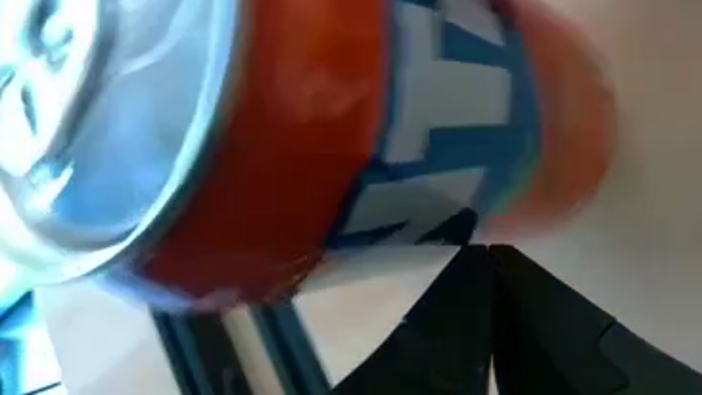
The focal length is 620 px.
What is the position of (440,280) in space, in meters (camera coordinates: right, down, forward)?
(0.013, 0.012, 0.088)

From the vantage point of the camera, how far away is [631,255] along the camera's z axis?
0.477ft

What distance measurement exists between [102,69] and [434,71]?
0.126ft

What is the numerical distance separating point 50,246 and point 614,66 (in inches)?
5.04

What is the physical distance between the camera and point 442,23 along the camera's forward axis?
0.08 meters

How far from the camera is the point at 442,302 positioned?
0.08 meters

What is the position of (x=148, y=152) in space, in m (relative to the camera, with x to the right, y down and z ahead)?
(-0.021, -0.005, 0.070)

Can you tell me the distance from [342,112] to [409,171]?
1.4cm

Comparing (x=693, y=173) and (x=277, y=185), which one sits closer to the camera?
(x=277, y=185)

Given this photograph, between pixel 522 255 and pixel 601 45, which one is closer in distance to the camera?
pixel 522 255

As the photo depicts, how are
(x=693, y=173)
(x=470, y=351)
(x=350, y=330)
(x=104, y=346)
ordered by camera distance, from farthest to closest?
(x=104, y=346) > (x=350, y=330) > (x=693, y=173) > (x=470, y=351)

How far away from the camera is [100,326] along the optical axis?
330mm

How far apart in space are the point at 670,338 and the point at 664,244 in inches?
0.88

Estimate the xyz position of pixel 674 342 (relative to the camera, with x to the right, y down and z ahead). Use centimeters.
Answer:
(7.7, 3.5, 14.0)

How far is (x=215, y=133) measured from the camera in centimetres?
6.3

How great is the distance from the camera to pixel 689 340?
0.453 feet

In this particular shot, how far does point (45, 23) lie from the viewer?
0.08 metres

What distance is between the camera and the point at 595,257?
0.15m

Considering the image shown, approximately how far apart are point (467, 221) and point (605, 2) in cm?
8.8

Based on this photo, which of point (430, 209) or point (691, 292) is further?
point (691, 292)

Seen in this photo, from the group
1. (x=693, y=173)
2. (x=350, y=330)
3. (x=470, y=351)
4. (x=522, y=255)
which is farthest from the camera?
(x=350, y=330)

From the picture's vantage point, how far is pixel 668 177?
14.0 centimetres
